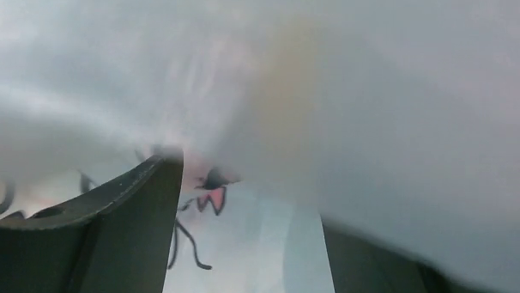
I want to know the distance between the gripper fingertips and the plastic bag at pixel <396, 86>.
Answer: About 11.5 centimetres from the plastic bag at pixel <396, 86>.
